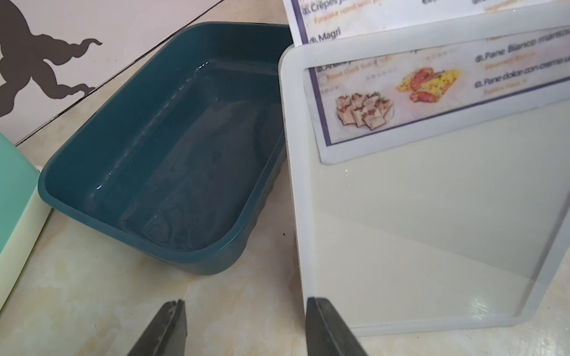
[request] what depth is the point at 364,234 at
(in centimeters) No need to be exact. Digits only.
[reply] 19
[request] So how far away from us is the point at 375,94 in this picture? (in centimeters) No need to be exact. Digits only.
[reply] 14
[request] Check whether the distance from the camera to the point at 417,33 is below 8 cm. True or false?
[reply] False.
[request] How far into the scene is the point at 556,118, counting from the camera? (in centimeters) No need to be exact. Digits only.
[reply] 15
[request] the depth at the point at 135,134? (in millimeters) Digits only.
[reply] 400
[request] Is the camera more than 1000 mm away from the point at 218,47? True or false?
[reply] False.
